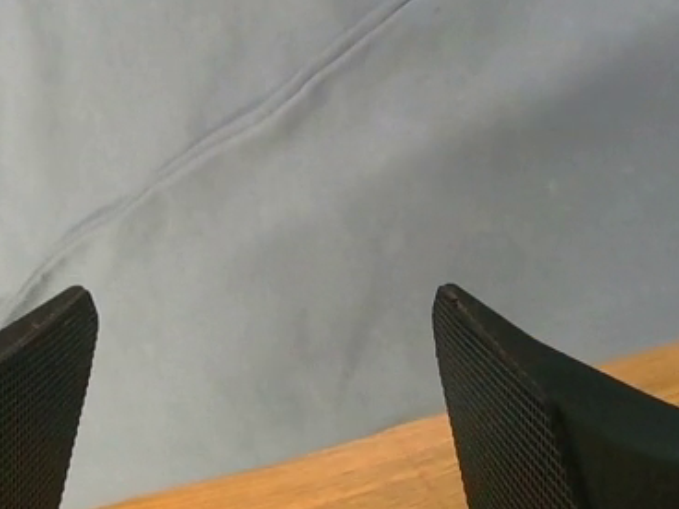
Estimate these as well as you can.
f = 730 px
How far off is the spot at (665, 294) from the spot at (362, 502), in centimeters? They're about 12.5 cm apart.
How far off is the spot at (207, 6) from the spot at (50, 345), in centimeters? They're about 14.1 cm apart.
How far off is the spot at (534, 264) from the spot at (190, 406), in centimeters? They're about 13.9 cm apart.
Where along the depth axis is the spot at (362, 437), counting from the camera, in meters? Somewhere near 0.252 m.
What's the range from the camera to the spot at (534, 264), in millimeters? Estimated at 214 mm.
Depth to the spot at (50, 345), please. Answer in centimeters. It's roughly 12.2 cm from the lens.
